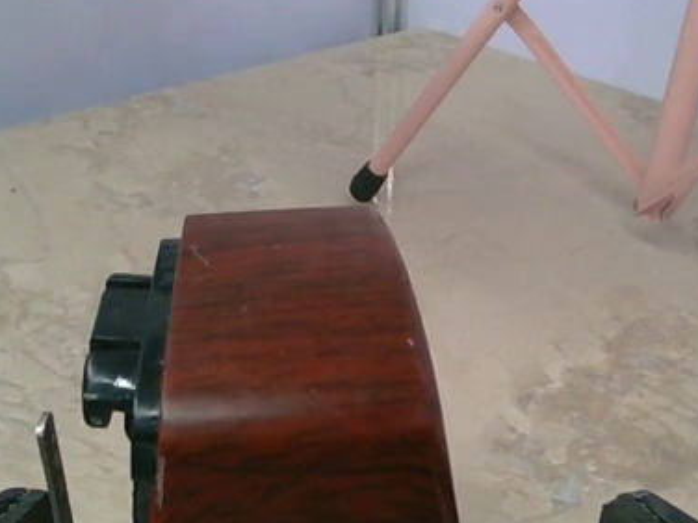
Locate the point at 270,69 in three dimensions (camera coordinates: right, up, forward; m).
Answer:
(-0.079, 0.192, 0.731)

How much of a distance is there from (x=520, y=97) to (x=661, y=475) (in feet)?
1.446

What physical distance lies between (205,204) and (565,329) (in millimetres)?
249

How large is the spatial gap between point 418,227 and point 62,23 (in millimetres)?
397

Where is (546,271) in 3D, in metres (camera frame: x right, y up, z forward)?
(0.116, -0.006, 0.432)

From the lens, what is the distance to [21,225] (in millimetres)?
469

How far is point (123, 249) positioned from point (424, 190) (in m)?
0.209

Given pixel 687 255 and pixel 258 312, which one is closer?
pixel 258 312

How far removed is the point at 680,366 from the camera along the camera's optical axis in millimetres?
363

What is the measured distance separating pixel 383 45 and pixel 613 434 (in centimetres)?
57.9

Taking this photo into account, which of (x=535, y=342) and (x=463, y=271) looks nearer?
(x=535, y=342)

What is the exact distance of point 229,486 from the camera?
69 mm

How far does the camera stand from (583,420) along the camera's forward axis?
331 millimetres

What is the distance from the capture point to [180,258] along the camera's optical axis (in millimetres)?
87

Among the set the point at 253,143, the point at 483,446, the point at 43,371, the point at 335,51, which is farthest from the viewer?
the point at 335,51

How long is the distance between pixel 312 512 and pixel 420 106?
1.315 feet

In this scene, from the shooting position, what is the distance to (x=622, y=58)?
68.4 cm

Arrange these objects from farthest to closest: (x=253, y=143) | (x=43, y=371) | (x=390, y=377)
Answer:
(x=253, y=143), (x=43, y=371), (x=390, y=377)

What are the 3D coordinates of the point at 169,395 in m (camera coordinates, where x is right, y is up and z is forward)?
(-0.017, -0.013, 0.070)

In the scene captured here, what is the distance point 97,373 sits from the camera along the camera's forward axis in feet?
0.256

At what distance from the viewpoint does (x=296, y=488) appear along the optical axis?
69mm

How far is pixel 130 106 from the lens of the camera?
646mm

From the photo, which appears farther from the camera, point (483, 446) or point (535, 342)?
point (535, 342)
